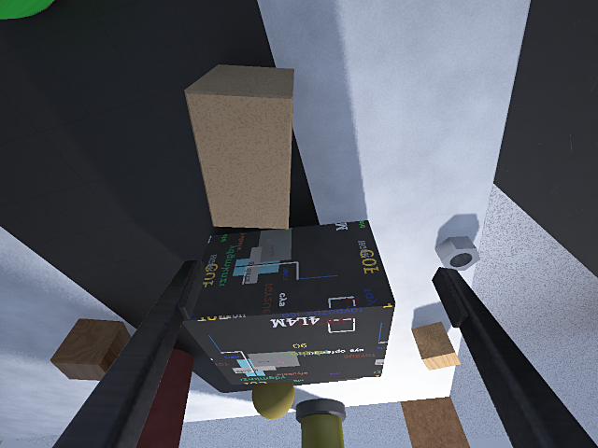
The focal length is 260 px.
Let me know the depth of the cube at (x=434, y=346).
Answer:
Close to 27.4 centimeters.
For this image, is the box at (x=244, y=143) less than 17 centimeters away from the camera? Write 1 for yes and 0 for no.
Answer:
1
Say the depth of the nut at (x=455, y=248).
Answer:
Its depth is about 19.6 centimeters.
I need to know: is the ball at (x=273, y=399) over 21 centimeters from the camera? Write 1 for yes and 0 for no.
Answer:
1
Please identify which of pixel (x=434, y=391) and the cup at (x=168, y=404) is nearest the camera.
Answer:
The cup at (x=168, y=404) is nearer the lens.
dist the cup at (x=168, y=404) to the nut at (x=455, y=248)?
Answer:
Straight line: 32.6 centimeters.
